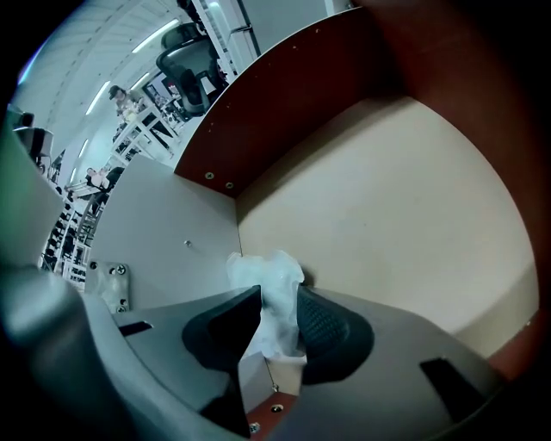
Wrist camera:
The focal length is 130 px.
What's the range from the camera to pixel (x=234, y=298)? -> Somewhere near 0.077 metres.
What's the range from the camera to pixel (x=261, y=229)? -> Somewhere near 0.162 metres.
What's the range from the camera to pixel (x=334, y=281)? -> Somewhere near 0.100 metres.
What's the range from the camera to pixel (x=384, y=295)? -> Somewhere near 0.073 metres.
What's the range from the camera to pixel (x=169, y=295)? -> Somewhere near 0.081 metres.
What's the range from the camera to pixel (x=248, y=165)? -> Somewhere near 0.168 metres.
